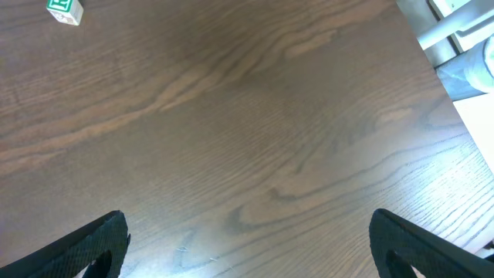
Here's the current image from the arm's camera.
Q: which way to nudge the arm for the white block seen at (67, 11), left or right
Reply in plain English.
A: To center on the white block seen at (67, 11), the arm must translate left.
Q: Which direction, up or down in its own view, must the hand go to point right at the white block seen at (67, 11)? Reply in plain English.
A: Per the wrist feed, pointing the jaws at the white block seen at (67, 11) needs a move up.
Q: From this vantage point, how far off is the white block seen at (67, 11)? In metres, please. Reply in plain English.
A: The distance between the lens and the white block seen at (67, 11) is 0.346 meters.
